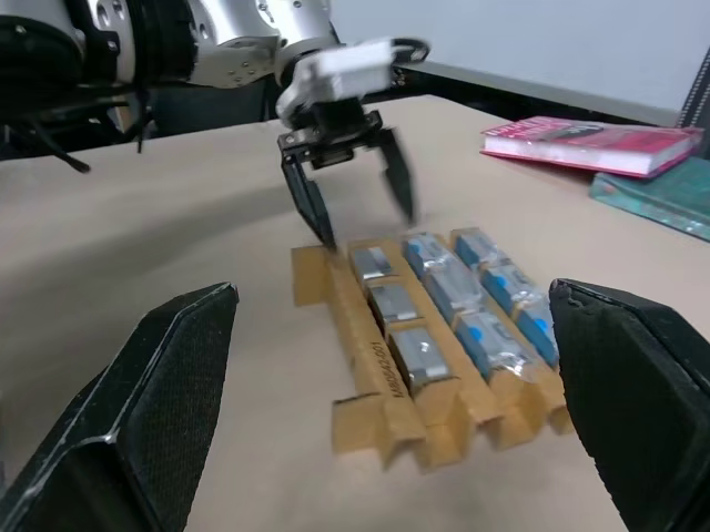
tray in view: 1
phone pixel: not in frame
